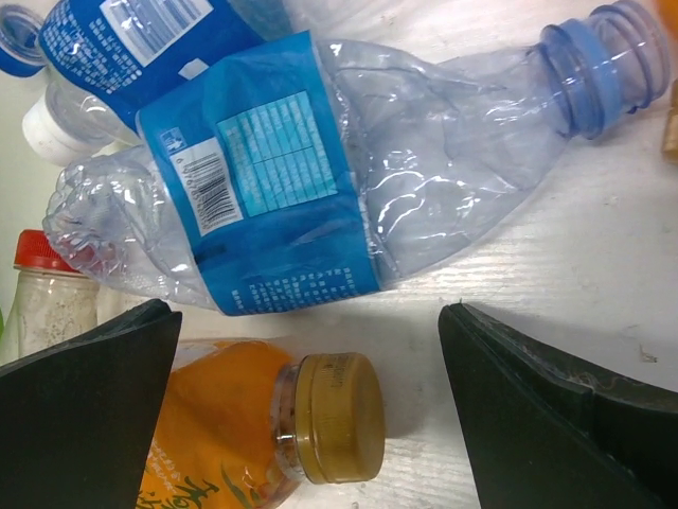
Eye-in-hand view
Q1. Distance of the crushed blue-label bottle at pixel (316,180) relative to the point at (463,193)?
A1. Just about 1.9 inches.

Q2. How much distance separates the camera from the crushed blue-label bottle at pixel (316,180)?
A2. The depth is 6.0 inches.

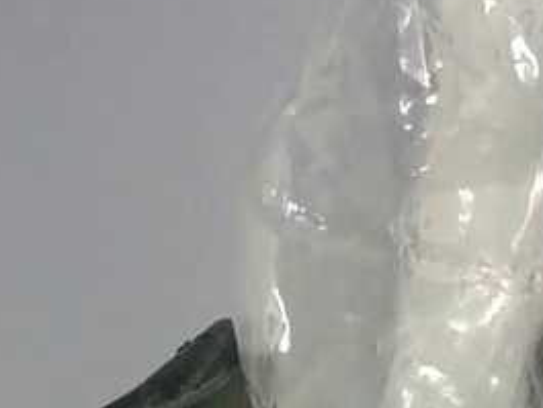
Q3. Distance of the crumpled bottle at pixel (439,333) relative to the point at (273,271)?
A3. Just about 0.8 inches.

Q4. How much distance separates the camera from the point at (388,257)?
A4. The depth is 3.9 inches.

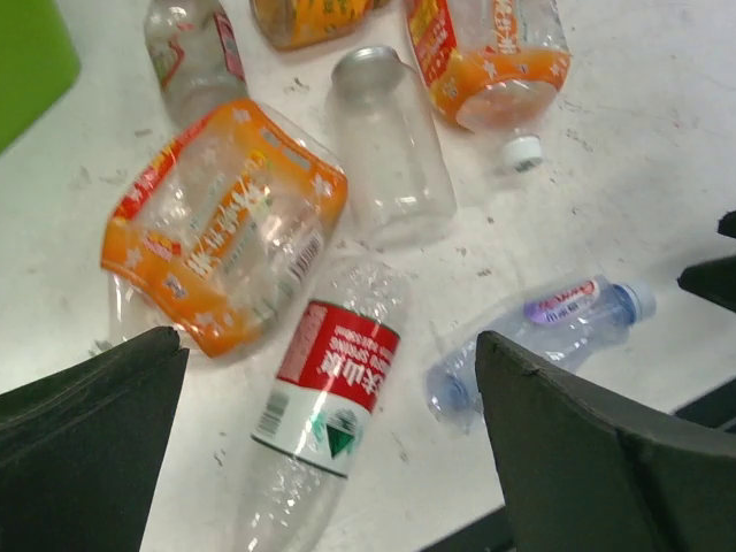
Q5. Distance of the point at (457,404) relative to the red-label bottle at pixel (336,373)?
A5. Just about 3.8 inches.

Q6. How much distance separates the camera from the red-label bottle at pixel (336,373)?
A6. The depth is 11.2 inches.

